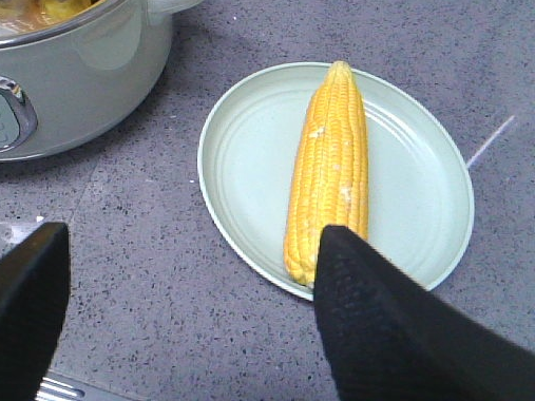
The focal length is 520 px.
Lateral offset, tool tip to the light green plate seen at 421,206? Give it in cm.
16.5 cm right.
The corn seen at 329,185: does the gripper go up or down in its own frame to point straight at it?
Down.
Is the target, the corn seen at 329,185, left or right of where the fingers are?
Right.
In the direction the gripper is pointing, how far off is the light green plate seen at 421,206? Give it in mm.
234 mm.
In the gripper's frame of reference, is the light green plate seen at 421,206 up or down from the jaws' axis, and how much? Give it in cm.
11.6 cm down.
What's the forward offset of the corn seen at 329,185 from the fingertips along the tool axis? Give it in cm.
20.7 cm.
